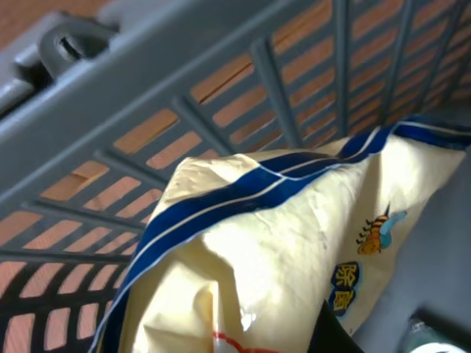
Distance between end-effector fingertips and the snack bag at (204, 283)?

3.2 cm

